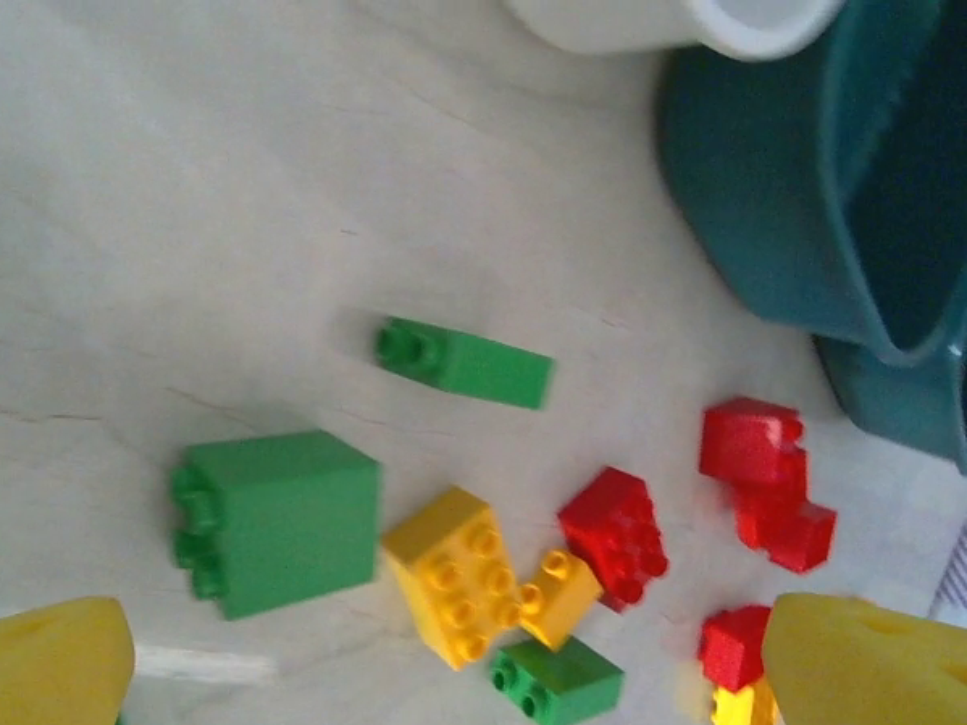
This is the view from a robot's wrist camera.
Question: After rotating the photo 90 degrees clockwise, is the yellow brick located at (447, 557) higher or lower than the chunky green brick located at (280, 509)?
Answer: lower

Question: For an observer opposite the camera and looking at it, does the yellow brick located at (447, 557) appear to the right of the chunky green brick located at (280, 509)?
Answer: no

